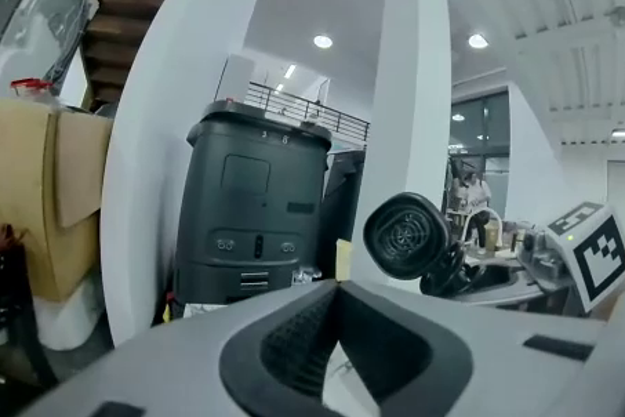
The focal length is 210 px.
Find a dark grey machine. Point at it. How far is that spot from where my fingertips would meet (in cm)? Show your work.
Where the fingertips would meet: pixel (350, 276), depth ≈ 11.0 cm
Dark grey machine: pixel (255, 205), depth ≈ 70.0 cm
Ahead = object depth - fingertip depth = 70.0 - 11.0 = 59.0 cm
Right of the fingertips ≈ -28.9 cm
Down from the fingertips ≈ 3.0 cm
Total distance = √(ahead² + right² + down²) = √(59.0² + (-28.9)² + 3.0²) = 65.8 cm
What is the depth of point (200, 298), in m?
0.598
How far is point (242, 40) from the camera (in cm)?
235.1
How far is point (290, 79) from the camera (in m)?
5.741
